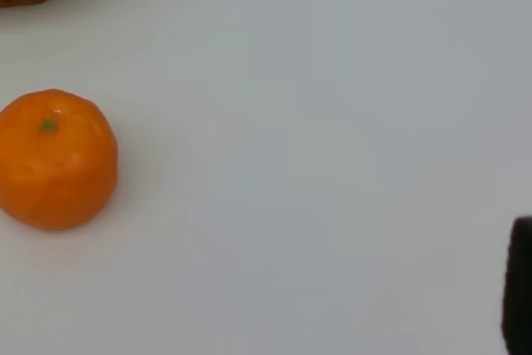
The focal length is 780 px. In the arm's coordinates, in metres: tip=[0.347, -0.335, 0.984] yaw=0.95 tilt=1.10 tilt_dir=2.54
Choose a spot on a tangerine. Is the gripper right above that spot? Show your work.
Tangerine: pixel (50, 158)
Going straight down, the gripper lands: below the picture
Offset right in the picture ≈ -0.068 m
Offset up in the picture ≈ 0.163 m
Picture right, in the arm's axes = (cos(yaw), sin(yaw)) = (cos(0.95), sin(0.95)) = (0.582, 0.813)
Picture up, in the arm's axes = (-sin(yaw), cos(yaw)) = (-0.813, 0.582)
Move = offset right × picture right + offset up × picture up = -0.068 × (0.582, 0.813) + 0.163 × (-0.813, 0.582) = (-0.172, 0.040) m
New position = tip + move = (0.347, -0.335) + (-0.172, 0.040) = (0.175, -0.295) m
Length of the move = √((-0.172)² + 0.040²) = 0.177 m
Lined up (within 0.02 m)? 0.177 ≥ 0.02, so no
